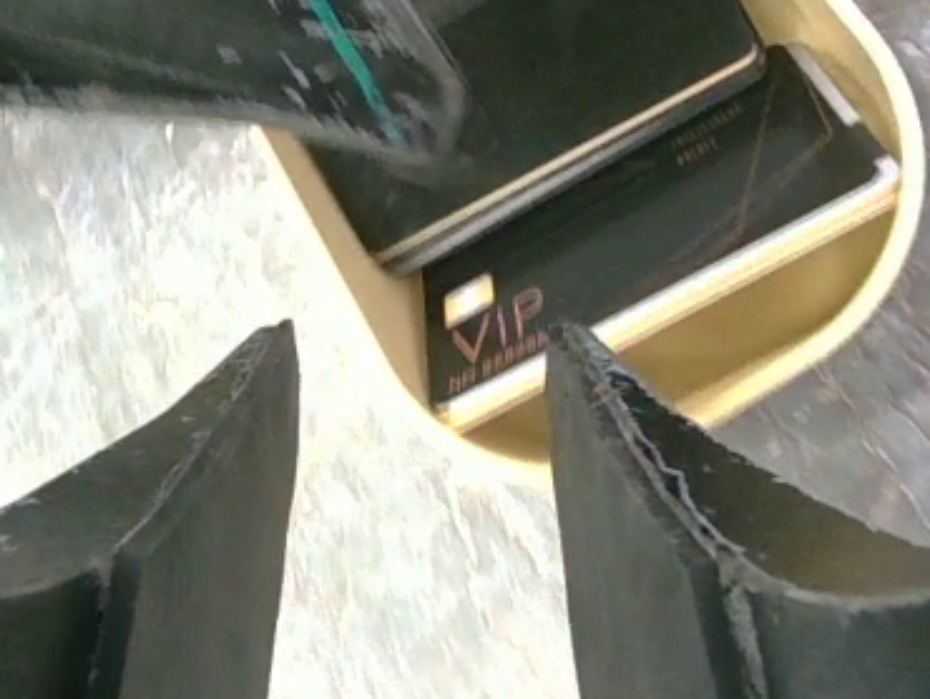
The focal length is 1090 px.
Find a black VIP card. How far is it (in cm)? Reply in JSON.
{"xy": [745, 182], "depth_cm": 18.8}
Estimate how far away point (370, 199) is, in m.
0.22
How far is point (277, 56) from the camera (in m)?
0.14
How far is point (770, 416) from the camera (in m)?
0.21
